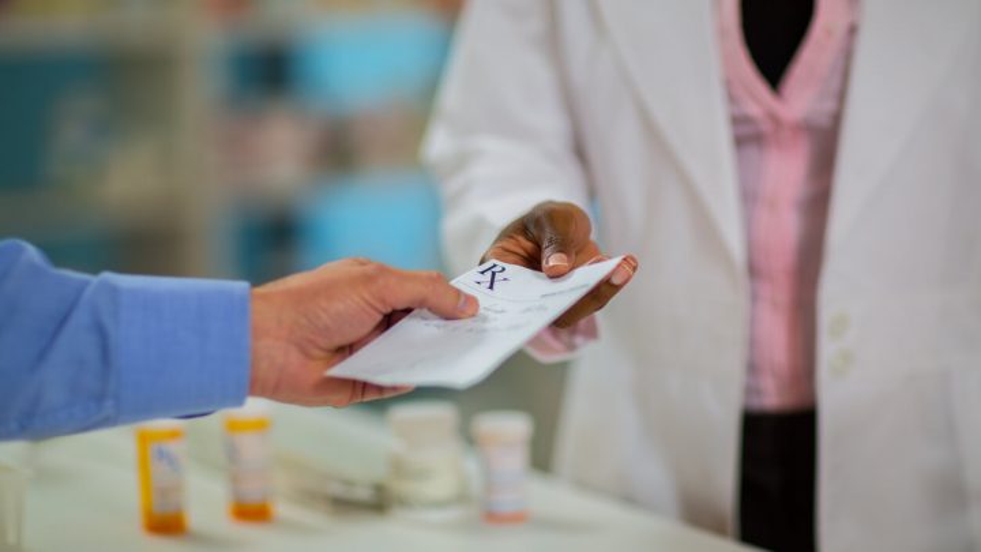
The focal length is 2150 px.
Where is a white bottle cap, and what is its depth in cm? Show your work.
Location: (424, 421)
Opposite edges: (388, 421), (458, 421)
Span in the image = 458 − 388 = 70 px
Actual span ≈ 4.4 cm
Depth = focal length × actual span / span in the image = 2150 × 4.4 / 70 = 135.1 cm
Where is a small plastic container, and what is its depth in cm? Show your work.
Location: (250, 461)
Opposite edges: (248, 400), (252, 521)
Span in the image = √((252 − 248)² + (521 − 400)²) = 121 px
Actual span ≈ 7.5 cm
Depth = focal length × actual span / span in the image = 2150 × 7.5 / 121 = 133.3 cm
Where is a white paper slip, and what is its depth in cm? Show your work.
Location: (472, 335)
Opposite edges: (333, 376), (621, 259)
Span in the image = √((621 − 333)² + (376 − 259)²) = 311 px
Actual span ≈ 15.5 cm
Depth = focal length × actual span / span in the image = 2150 × 15.5 / 311 = 107.2 cm
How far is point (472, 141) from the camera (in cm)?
137.6
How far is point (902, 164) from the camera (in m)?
1.263
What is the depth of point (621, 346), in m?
1.361
